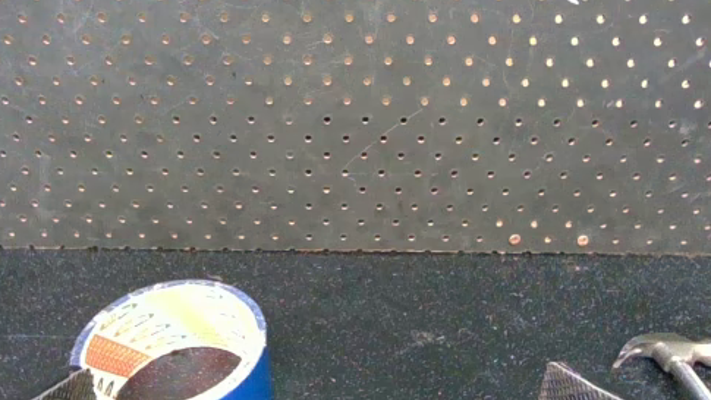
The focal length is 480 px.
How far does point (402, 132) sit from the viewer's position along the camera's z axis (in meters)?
0.33

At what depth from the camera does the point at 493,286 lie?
0.34 m

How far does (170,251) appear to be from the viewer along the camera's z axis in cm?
36.5

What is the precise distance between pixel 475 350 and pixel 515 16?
0.670ft

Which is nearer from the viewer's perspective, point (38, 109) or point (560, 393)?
point (560, 393)

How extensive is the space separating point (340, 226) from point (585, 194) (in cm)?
17.7

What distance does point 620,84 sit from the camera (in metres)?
0.33

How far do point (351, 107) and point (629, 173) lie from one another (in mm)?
201

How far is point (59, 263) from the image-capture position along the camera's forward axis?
0.35 m

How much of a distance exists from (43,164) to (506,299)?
344mm

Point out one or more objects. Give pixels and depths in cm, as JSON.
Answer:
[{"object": "hammer", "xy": [688, 375], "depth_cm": 26.1}, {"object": "tape roll", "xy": [178, 375], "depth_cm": 26.2}]

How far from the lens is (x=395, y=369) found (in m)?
0.28

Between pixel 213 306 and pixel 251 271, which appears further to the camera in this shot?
pixel 251 271

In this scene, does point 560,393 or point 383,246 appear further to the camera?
point 383,246

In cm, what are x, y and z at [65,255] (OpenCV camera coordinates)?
(-22.7, 4.3, 35.6)

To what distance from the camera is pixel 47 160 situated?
33.4 centimetres

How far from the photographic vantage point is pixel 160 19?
0.30m

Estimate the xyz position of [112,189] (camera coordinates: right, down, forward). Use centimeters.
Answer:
(-18.2, -0.8, 34.5)
